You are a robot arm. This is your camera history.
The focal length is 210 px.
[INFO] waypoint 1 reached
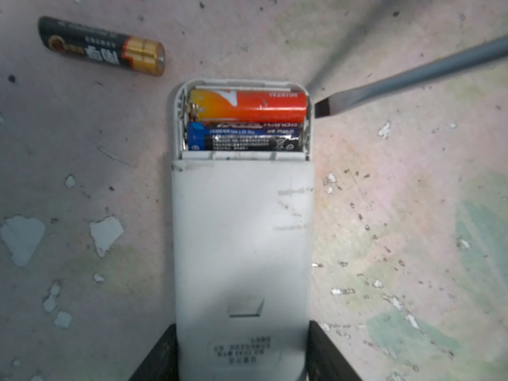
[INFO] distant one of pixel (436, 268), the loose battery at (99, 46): pixel (436, 268)
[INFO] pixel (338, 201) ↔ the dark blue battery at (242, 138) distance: 51 millimetres
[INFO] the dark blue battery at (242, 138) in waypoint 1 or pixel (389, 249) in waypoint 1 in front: the dark blue battery at (242, 138) in waypoint 1
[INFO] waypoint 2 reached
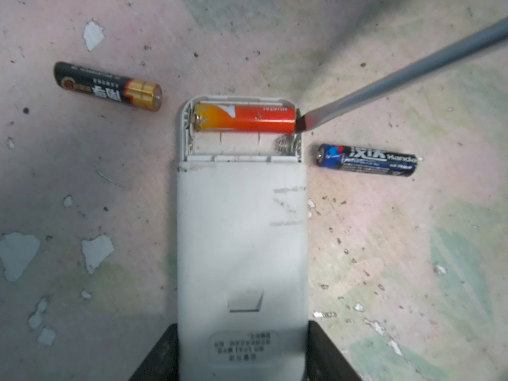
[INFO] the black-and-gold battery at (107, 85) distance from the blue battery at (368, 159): 117 millimetres
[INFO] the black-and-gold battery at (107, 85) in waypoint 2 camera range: 91 millimetres
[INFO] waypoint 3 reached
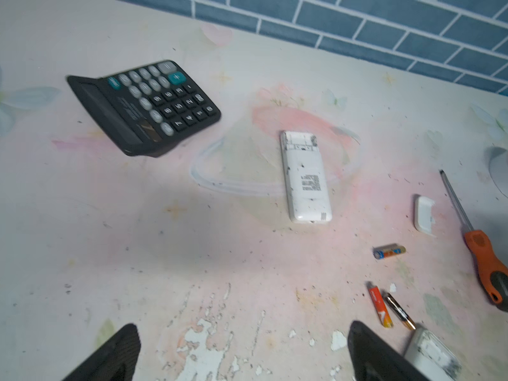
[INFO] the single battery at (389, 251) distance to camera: 286 millimetres
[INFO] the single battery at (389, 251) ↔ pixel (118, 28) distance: 502 millimetres
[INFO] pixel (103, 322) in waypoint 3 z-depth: 188 millimetres
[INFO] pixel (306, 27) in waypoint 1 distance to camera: 95 millimetres
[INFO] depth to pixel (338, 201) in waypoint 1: 97 millimetres
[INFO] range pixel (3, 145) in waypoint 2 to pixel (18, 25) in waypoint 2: 53 millimetres
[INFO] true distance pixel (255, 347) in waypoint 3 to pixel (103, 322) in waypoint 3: 153 millimetres
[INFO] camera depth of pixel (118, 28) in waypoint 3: 340 millimetres
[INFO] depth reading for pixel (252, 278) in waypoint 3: 239 millimetres
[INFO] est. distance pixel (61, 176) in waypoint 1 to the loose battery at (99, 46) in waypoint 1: 50 millimetres
